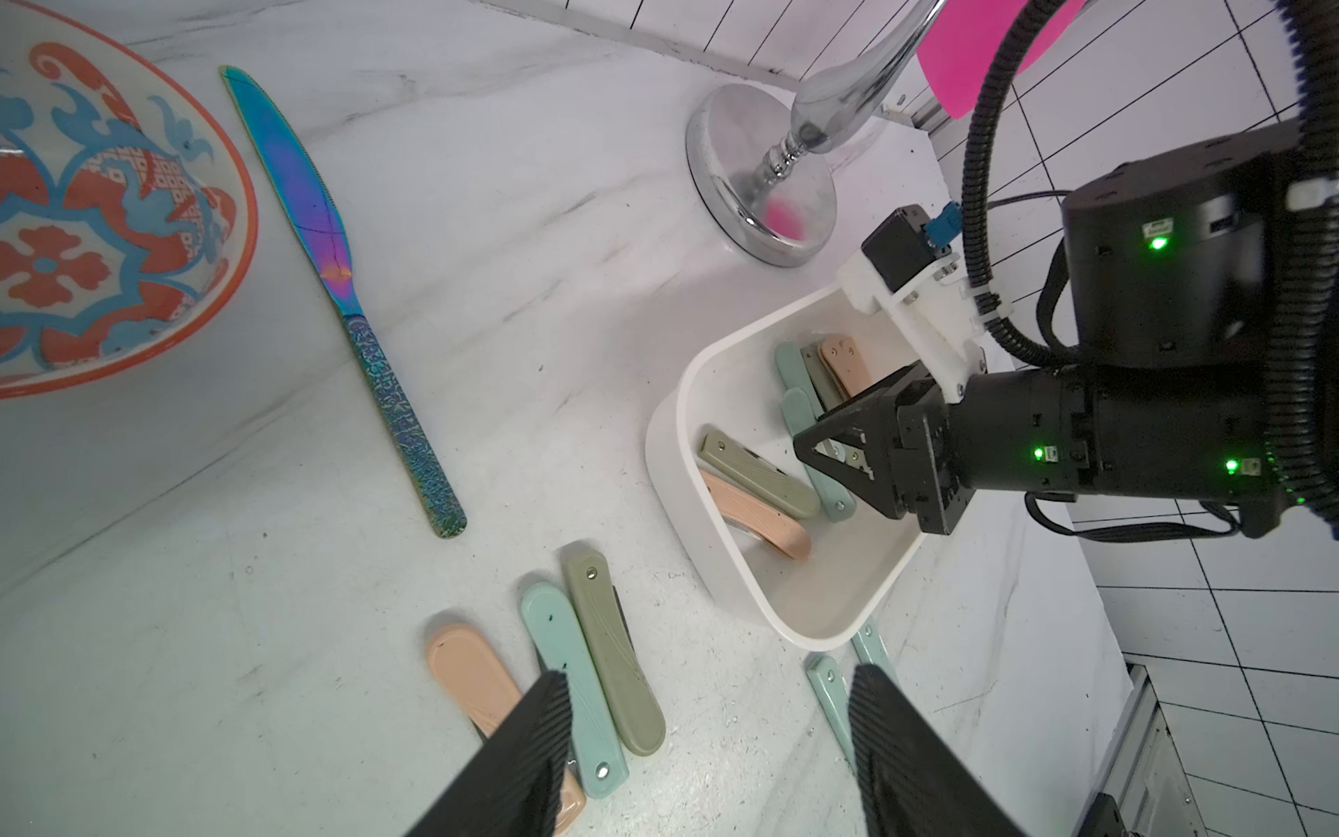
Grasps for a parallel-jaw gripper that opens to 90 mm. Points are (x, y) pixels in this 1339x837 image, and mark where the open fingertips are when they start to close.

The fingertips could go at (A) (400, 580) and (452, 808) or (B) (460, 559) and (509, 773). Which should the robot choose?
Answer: B

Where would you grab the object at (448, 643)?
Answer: [[410, 588], [522, 751]]

